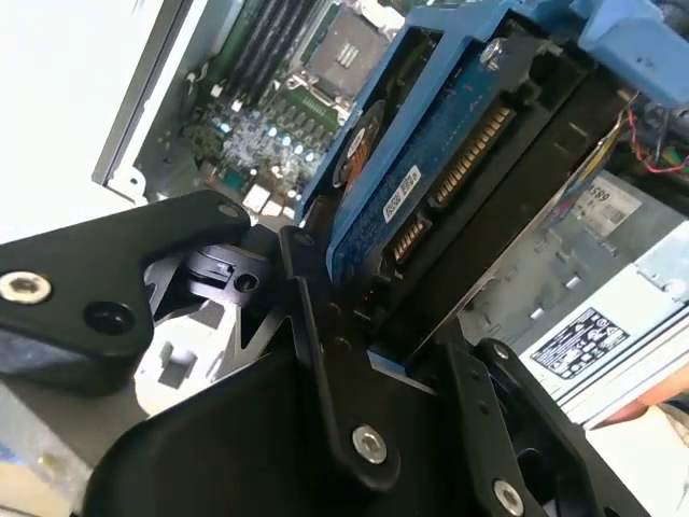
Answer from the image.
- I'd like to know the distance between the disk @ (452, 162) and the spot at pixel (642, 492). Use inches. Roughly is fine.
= 36
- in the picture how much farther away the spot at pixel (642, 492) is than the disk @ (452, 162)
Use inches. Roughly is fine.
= 25
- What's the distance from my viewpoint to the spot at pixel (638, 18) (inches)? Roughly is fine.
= 3
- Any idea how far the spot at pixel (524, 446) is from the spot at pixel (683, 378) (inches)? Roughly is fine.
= 33
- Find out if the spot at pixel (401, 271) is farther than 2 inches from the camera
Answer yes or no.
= yes
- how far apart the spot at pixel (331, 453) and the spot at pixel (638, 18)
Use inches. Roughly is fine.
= 3
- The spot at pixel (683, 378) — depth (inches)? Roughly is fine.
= 28
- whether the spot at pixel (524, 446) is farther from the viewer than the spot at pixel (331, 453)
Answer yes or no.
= yes
